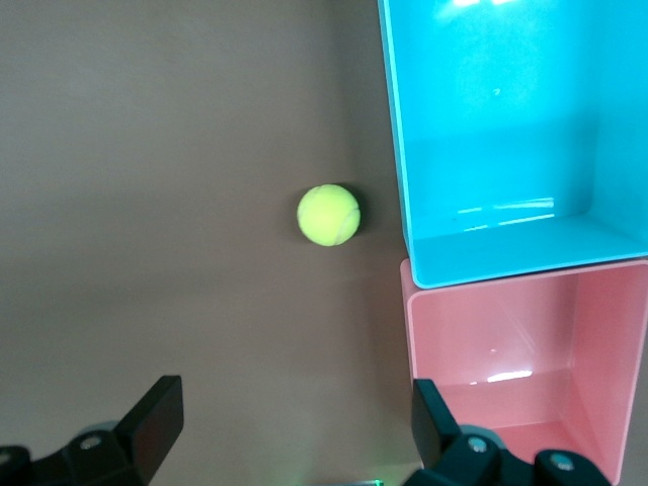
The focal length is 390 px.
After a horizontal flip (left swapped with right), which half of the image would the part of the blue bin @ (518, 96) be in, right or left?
left
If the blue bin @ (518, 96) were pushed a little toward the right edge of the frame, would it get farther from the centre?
yes
